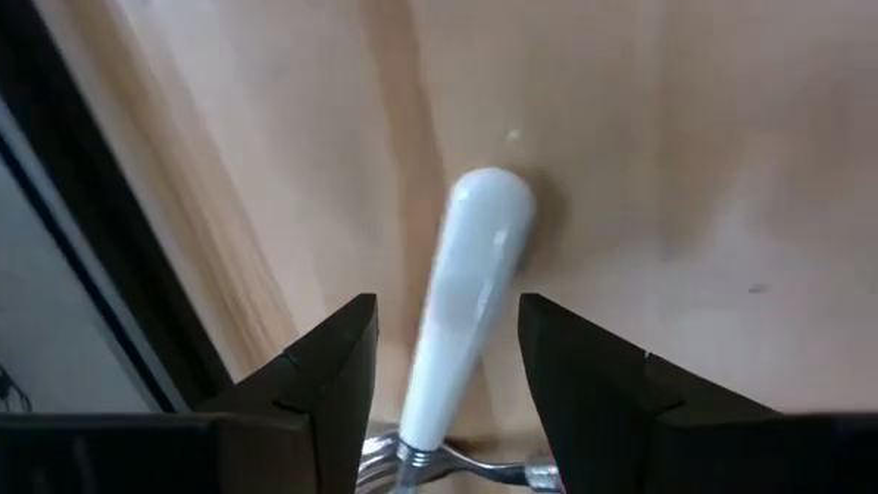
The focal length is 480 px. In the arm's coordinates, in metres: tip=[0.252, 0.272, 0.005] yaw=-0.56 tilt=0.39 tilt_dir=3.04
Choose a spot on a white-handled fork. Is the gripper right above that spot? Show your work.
White-handled fork: at (469, 296)
Where the gripper would land: (456, 311)
Offset right in the image ~ 0.003 m
Offset up in the image ~ 0.005 m
Image right, in the arm's axes = (cos(yaw), sin(yaw)) = (cos(-0.56), sin(-0.56)) = (0.847, -0.531)
Image up, in the arm's axes = (-sin(yaw), cos(yaw)) = (0.531, 0.847)
Move = offset right * image right + offset up * image up = 0.003 * (0.847, -0.531) + 0.005 * (0.531, 0.847) = (0.005, 0.003) m
New position = tip + move = (0.252, 0.272) + (0.005, 0.003) = (0.257, 0.275) m
Distance to move = sqrt(0.005**2 + 0.003**2) = 0.006 m
Lined up (within 0.02 m)? 0.006 < 0.02, so yes
